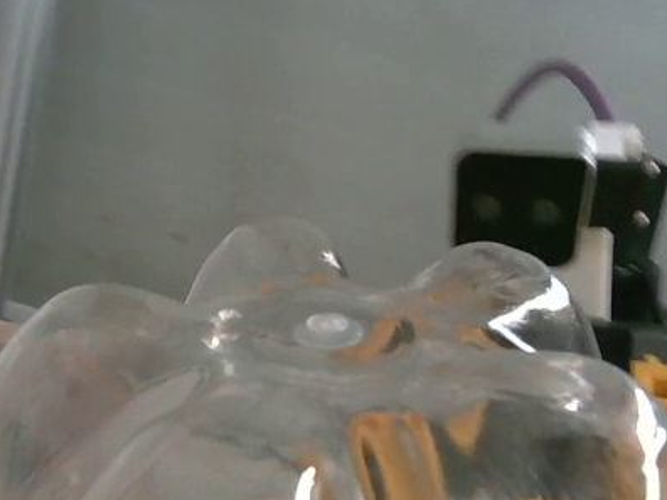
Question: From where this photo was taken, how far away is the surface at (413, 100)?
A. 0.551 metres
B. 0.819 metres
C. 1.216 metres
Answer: B

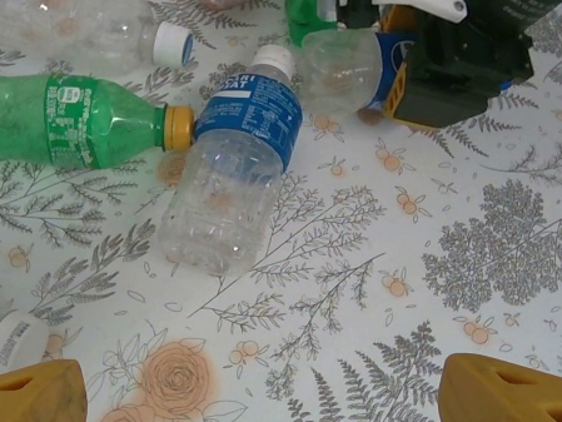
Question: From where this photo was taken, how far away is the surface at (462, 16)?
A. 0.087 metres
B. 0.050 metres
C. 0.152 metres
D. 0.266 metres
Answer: D

